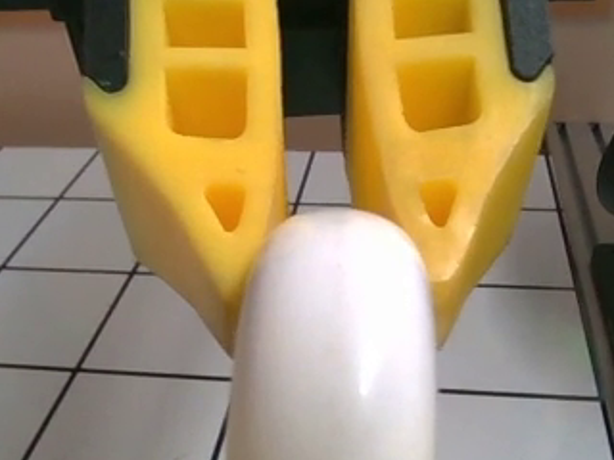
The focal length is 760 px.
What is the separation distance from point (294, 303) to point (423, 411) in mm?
16

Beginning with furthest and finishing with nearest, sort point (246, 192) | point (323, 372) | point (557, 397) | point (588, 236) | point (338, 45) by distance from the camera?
point (588, 236) > point (557, 397) > point (338, 45) > point (246, 192) > point (323, 372)

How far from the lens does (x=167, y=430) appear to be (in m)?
0.404

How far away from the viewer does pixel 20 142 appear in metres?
0.795

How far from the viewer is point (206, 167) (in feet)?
0.313

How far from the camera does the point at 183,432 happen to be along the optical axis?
15.86 inches

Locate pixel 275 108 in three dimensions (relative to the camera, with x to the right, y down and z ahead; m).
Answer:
(-0.004, -0.016, 0.099)

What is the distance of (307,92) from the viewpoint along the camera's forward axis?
0.164m

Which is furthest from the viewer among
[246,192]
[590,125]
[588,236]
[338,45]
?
[590,125]

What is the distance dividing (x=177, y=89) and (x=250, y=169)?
1.6 centimetres

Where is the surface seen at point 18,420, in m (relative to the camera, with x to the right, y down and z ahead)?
(-0.159, 0.105, 0.417)

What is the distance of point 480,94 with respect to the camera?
0.329 feet

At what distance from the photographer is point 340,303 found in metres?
0.071

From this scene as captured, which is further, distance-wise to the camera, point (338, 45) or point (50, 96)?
point (50, 96)

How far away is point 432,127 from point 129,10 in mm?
45

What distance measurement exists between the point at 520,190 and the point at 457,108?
0.048 feet

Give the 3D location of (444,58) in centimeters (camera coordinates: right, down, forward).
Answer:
(1.8, -2.3, 10.2)

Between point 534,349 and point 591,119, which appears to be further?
point 591,119

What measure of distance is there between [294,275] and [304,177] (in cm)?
56.5

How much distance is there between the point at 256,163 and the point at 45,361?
40.3cm

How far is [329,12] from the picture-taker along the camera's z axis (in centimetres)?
15.4

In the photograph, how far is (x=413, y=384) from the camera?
0.226ft
